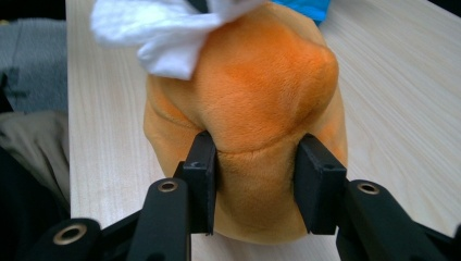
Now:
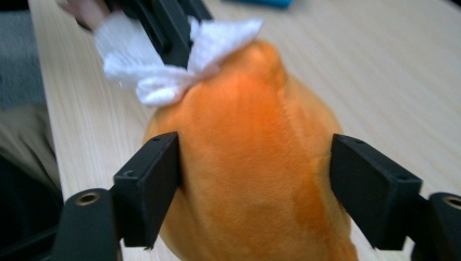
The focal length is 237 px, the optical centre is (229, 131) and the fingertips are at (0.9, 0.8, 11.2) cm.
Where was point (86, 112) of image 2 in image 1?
[106, 114]
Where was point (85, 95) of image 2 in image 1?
[107, 97]
